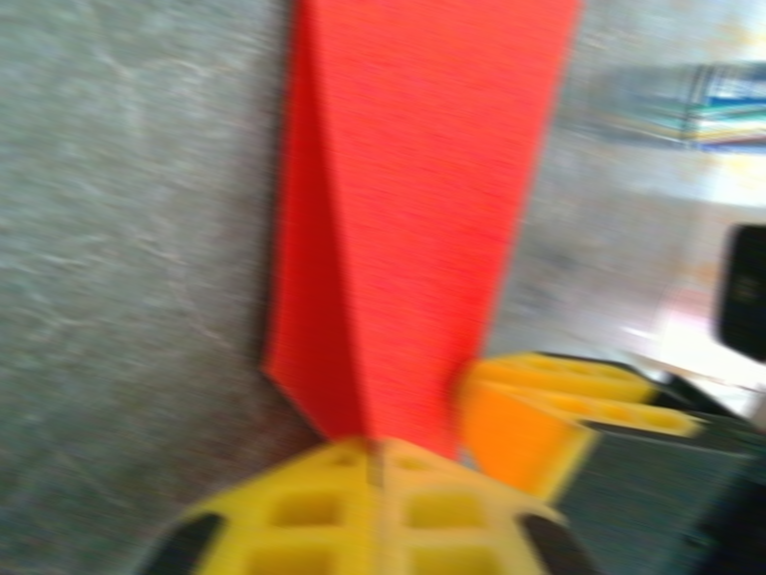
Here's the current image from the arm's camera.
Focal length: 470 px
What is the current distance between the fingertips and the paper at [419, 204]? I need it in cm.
5.8
